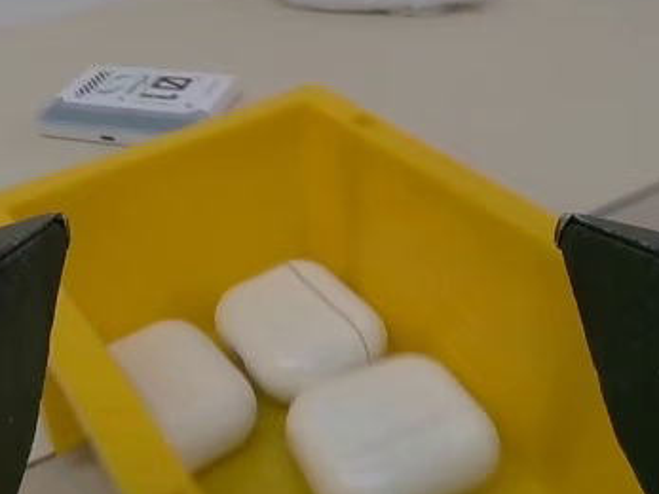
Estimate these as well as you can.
Could you figure out which of the spot at <403, 149> and the spot at <280, 263> is farther away? Answer in a sentence.
The spot at <280, 263> is farther.
From where the camera sits, does the spot at <348, 183> lie nearer than the spot at <466, 181>?
nope
What distance is the spot at <46, 483> from the camera at? Tell me briefly.
Maybe 21.1 cm.
How far away does the spot at <470, 472> sit from the point where this was shot? Tell me briefly.
Maybe 19.7 cm.
